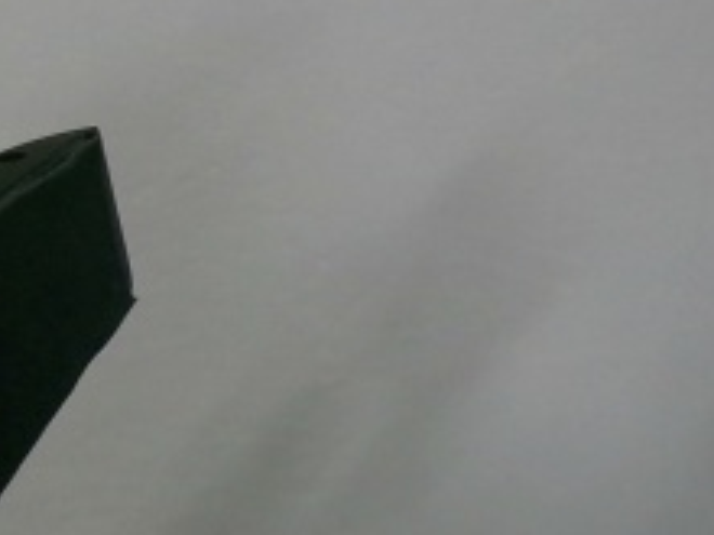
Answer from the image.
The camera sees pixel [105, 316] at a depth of 9.0 cm.
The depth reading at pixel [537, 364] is 16.8 cm.
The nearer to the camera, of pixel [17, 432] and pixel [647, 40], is pixel [17, 432].
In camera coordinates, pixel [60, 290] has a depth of 8.2 cm.
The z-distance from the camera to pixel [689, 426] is 16.3 cm.
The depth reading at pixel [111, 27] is 20.3 cm.
